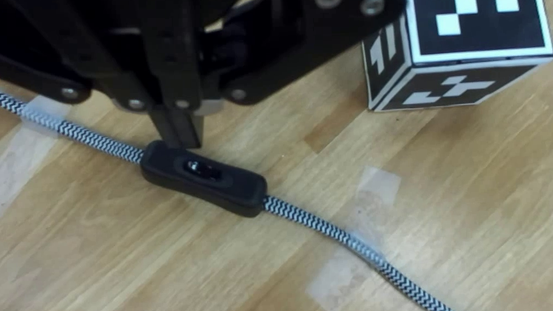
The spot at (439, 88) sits 17.0 cm from the camera.
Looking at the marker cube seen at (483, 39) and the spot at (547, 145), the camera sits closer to the marker cube seen at (483, 39).
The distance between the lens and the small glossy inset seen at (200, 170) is 17.9 cm.
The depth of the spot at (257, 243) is 18.7 cm.
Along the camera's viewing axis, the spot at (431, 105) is 19.5 cm out.
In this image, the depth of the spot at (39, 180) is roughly 18.8 cm.
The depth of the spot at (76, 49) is 9.2 cm.
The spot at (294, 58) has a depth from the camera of 10.4 cm.
